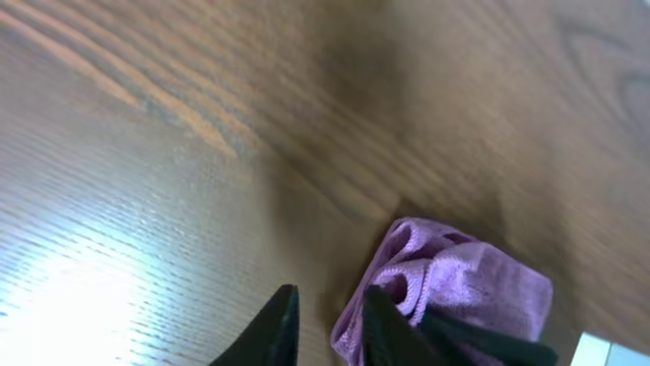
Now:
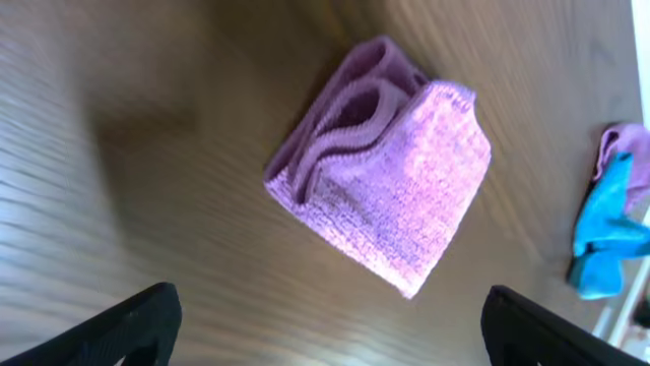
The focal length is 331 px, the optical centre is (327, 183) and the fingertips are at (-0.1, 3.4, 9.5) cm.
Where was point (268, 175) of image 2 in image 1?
[334, 337]
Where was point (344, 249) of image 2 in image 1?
out of view
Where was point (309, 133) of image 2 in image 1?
[359, 306]
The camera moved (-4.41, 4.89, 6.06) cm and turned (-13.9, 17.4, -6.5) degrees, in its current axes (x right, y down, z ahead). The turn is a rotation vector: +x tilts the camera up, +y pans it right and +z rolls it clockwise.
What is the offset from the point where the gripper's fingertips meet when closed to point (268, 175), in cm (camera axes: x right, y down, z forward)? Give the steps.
Same point in image 1: (334, 337)
Lens distortion: small
Without the rotation = (334, 337) rotated by (13.9, -17.4, 6.5) degrees = (221, 246)
Parallax in y = 246 - 175 = 71 px
Pixels from centre = 246 - 183 = 63 px
Depth = (focal length * move down - pixels from centre * move ahead) / parallax = (331 * 4.89 - 63 * 6.06) / 71 = (1618.59 - 381.78) / 71 = 1236.81 / 71 = 17.4 cm
Right of the camera = (x - centre x) * depth / focal length = (268 - 327) * 17.4 / 331 = -3.1 cm
Down from the camera = (y - centre y) * depth / focal length = (175 - 183) * 17.4 / 331 = -0.4 cm
From the fingertips = (right, down, depth) - fingertips = (-3.1, -0.4, 17.4) - (-0.1, 3.4, 9.5) = (-3.0, -3.8, 7.9) cm
Is that point where the fingertips would close? no
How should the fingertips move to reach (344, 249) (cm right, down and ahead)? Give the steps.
Same point in image 1: out of view, so can't triangulate
Depth: about 17.7 cm
Right of the camera = (x - centre x) * depth / focal length = (344 - 327) * 17.7 / 331 = 0.9 cm
Down from the camera = (y - centre y) * depth / focal length = (249 - 183) * 17.7 / 331 = 3.5 cm
From the fingertips = (right, down, depth) - fingertips = (0.9, 3.5, 17.7) - (-0.1, 3.4, 9.5) = (1.0, 0.1, 8.2) cm
Is that point where the fingertips would close? no
